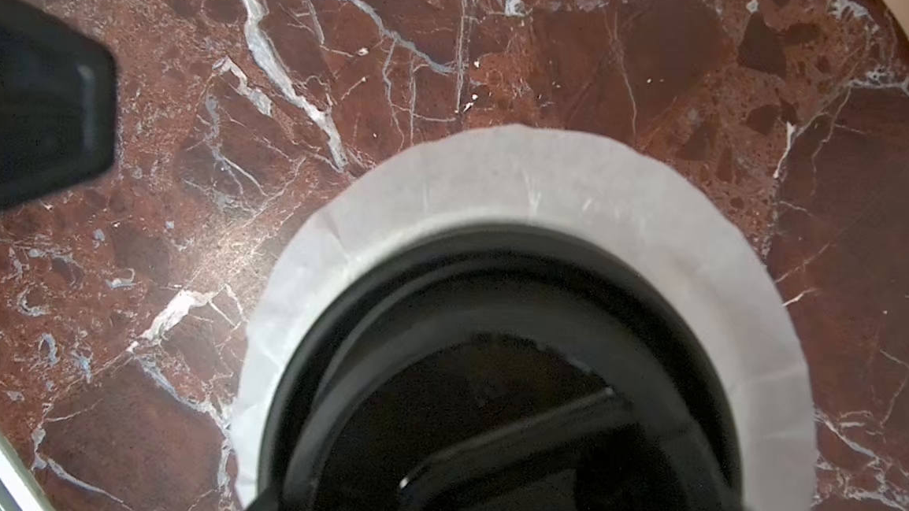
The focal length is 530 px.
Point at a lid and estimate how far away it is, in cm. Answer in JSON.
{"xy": [442, 390], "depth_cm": 8.4}
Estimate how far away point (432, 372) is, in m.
0.084
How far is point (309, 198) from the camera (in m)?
0.275
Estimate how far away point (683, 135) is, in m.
0.271
